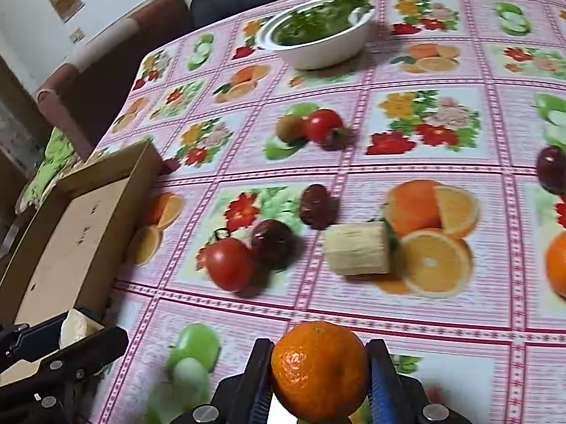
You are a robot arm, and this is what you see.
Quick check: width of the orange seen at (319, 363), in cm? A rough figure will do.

3 cm.

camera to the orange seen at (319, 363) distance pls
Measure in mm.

98 mm.

